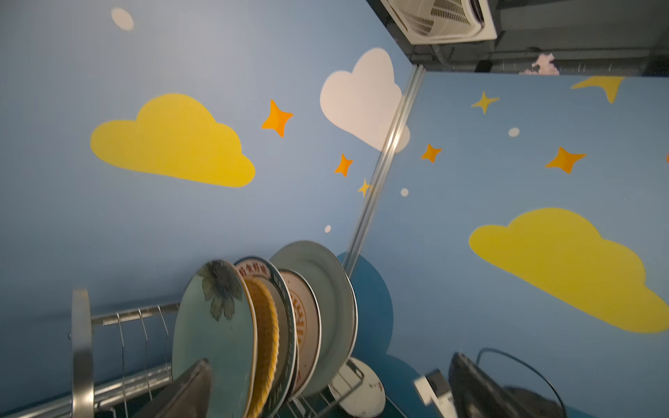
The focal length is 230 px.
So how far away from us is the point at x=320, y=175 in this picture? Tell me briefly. Approximately 65.8 centimeters.
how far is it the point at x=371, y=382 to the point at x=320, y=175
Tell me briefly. About 64.8 centimeters, straight-line.
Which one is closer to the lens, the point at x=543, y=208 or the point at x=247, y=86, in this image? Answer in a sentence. The closer one is the point at x=247, y=86.
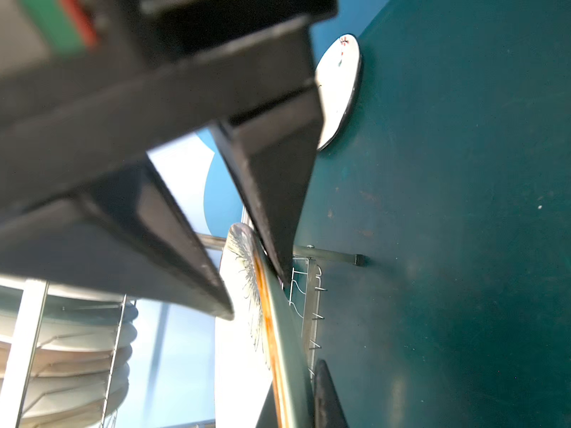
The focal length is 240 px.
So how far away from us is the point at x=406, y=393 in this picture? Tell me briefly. Approximately 22.4 centimeters.
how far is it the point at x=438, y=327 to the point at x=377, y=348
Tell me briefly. About 8.2 centimeters, straight-line.
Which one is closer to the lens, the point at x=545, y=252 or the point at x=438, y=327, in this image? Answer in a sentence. The closer one is the point at x=545, y=252.
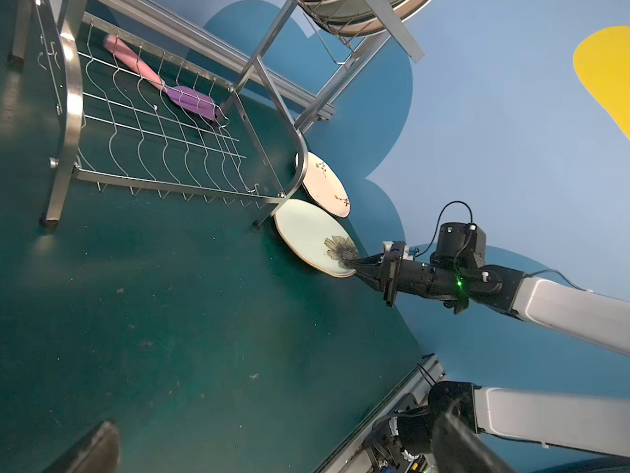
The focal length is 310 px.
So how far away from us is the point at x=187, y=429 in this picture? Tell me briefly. Approximately 29.0 centimeters.
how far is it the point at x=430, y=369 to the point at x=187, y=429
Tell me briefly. About 59.9 centimeters, straight-line.
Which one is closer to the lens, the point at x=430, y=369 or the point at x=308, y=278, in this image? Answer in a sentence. The closer one is the point at x=308, y=278.
